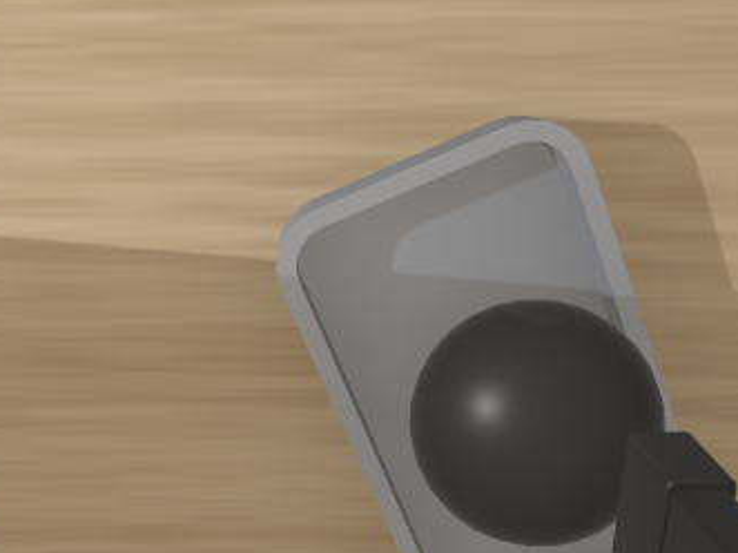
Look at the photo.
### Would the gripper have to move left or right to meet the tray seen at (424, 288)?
Right.

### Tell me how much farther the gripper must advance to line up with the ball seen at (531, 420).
About 46 millimetres.

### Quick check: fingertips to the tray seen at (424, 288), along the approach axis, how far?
About 101 millimetres.

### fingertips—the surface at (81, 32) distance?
About 136 millimetres.

